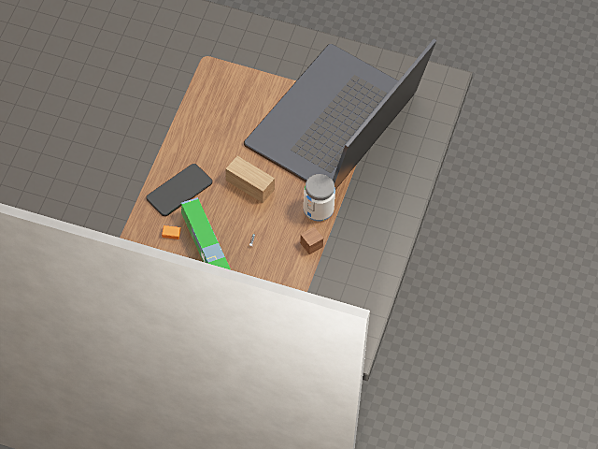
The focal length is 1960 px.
nearer the camera? the phone at (x=178, y=190) or pixel (x=339, y=26)
Answer: Going with the phone at (x=178, y=190).
Pixel (x=291, y=114) is it farther from camera than pixel (x=435, y=13)? True or false?
Answer: False.
does the camera sit more than 2 metres from the cube at (x=311, y=240)
True or false?
Answer: True.
Pixel (x=159, y=103) is how far from the camera (m)?
Answer: Around 4.54 metres.
Estimate, in the real 3D scene, the distance from the box at (x=203, y=234) to the block at (x=171, y=232). In m, please.
Answer: Best guess: 0.08 metres.
